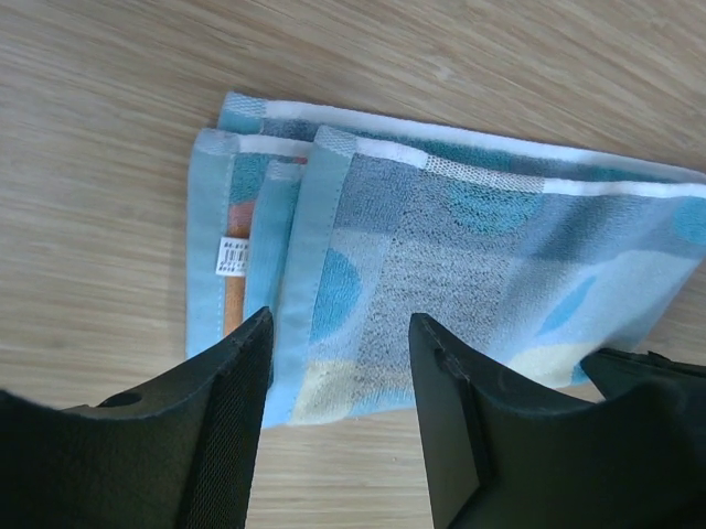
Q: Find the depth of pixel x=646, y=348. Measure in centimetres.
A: 29.4 cm
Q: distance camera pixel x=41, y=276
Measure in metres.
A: 0.169 m
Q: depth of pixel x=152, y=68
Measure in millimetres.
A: 144 mm
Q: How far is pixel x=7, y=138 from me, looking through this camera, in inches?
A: 5.6 in
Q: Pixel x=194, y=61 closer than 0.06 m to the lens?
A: no
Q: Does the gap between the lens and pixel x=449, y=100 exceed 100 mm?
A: yes
